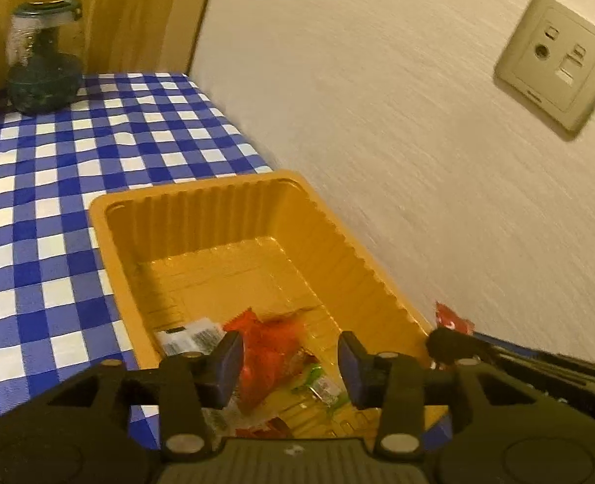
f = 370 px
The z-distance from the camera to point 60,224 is 30.9 cm.
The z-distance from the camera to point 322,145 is 41.5 cm.
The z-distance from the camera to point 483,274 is 29.1 cm.
